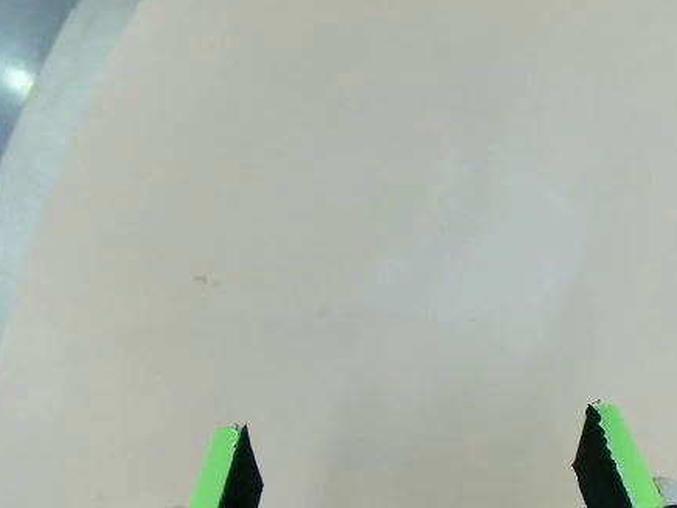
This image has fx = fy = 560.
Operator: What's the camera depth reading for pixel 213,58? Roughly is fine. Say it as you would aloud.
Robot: seventeen inches
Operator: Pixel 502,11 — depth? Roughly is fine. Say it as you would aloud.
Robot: fifteen inches
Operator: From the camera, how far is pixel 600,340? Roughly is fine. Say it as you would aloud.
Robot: thirteen inches
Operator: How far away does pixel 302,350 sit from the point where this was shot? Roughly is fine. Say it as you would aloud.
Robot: fifteen inches
